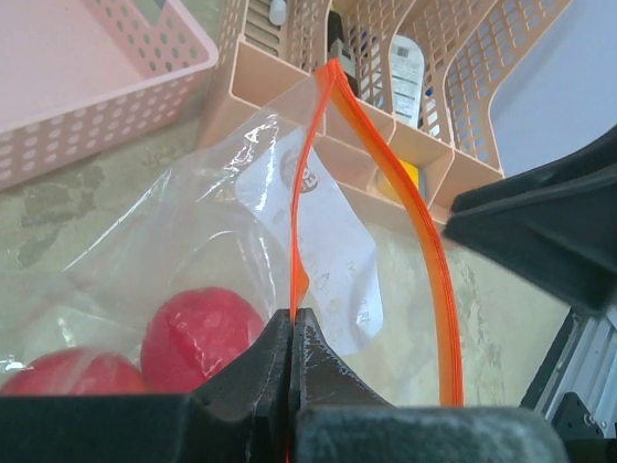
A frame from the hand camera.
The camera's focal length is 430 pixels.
Which one is more distant from the lens: pixel (598,10) or pixel (286,329)? pixel (598,10)
What distance is pixel (179,97) from the camera at (millimeters)? Digits only. 348
How far does pixel (396,319) lie from the point of view of this shot (millimeters)? Digits only. 431
I'd like the distance from the camera to pixel (616,302). Measure in millimeters. Digits only. 187
I need to know if pixel (14,264) is closer than 400 mm to the camera. yep
Can you tell how far pixel (563,3) is from the camera (millimeters)? Digits only. 478
